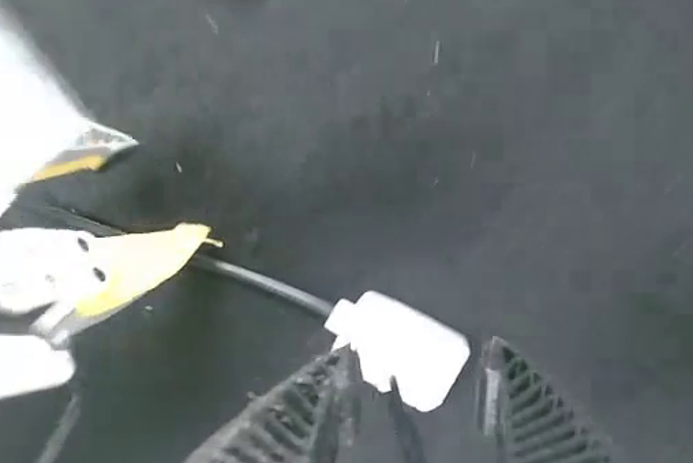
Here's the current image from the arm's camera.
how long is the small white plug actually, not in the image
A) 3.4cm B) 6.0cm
B
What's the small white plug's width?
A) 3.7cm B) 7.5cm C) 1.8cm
A
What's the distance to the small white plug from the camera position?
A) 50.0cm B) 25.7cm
B
